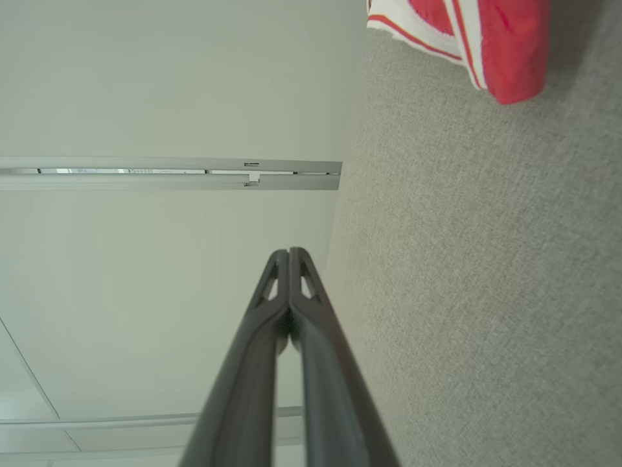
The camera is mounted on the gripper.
How far is the surface at [572, 383] from me, looking through this camera?
(A) 13.7 cm
(B) 6.4 cm
A
What's the camera's distance to the surface at [17, 405]?
(A) 21.9 cm
(B) 47.5 cm
(C) 103.1 cm
(D) 10.1 cm
C
Is the garment near [486, 39] farther from the camera than the surface at [155, 404]?
(A) Yes
(B) No
B
